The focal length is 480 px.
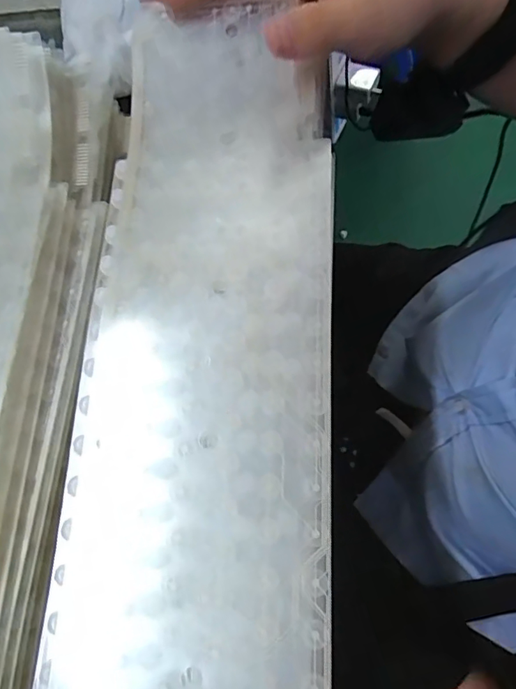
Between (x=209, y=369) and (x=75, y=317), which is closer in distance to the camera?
(x=209, y=369)

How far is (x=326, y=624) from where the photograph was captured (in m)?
0.182

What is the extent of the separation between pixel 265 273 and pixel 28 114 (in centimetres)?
15.5

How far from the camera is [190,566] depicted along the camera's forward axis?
0.636 feet

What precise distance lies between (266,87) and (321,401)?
179 millimetres

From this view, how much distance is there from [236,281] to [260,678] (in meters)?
0.174

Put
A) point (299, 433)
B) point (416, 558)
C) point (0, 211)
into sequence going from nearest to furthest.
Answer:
point (299, 433) < point (0, 211) < point (416, 558)

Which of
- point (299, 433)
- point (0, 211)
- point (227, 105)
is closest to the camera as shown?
point (299, 433)

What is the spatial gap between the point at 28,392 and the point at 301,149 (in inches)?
7.52

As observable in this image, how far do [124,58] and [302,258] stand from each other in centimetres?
21.0

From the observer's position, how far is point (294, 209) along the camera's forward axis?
25.5 cm

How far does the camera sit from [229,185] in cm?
26.4

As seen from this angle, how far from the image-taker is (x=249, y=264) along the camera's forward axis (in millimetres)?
244

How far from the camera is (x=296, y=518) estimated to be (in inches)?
7.81

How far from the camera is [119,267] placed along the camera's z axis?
249 mm

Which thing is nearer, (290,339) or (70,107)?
(290,339)

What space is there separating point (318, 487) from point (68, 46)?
362mm

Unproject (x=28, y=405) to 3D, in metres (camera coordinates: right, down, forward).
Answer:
(-0.114, 0.031, 0.231)

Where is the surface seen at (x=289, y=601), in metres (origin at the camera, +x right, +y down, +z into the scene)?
(0.013, 0.105, 0.187)

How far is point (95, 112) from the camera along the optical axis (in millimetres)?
301

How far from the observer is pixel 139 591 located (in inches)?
7.50

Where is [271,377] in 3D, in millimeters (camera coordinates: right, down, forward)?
(6, 16, 222)

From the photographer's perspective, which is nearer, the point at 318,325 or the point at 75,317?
the point at 318,325
